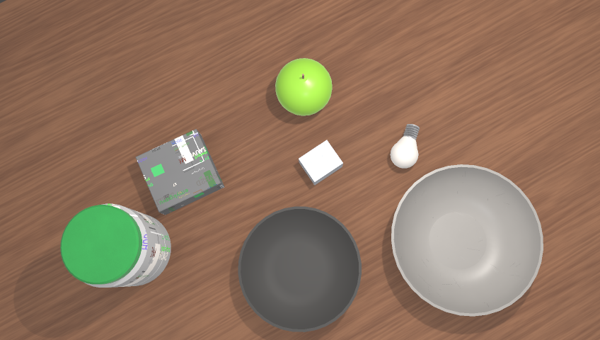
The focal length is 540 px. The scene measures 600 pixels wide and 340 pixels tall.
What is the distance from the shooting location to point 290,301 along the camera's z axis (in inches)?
25.20

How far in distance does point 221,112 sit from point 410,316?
0.341 meters

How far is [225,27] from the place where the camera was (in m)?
0.714

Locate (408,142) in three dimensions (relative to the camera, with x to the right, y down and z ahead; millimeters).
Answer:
(130, -33, 648)

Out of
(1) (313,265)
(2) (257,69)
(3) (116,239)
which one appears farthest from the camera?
(2) (257,69)

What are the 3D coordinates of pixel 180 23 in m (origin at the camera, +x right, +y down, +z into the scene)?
(-0.158, -0.193, 0.717)

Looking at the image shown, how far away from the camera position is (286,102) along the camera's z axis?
644 millimetres

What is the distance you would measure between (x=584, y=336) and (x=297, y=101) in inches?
16.91

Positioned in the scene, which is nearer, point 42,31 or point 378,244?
point 378,244

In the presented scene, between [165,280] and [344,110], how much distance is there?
0.998 ft

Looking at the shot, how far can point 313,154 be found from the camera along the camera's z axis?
0.655 m

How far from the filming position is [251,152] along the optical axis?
26.81 inches

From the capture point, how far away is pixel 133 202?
0.673 meters

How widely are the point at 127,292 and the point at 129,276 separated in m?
0.108

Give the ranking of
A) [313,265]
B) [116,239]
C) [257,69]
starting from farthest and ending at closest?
[257,69] > [313,265] > [116,239]

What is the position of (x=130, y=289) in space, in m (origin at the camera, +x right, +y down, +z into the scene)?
(-0.204, 0.143, 0.653)

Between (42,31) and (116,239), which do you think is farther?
(42,31)

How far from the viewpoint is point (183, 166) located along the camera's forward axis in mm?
649

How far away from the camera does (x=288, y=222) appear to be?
0.647m

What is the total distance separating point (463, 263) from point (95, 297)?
44.2cm

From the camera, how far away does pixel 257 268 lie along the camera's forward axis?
642mm

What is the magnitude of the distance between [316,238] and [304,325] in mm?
102
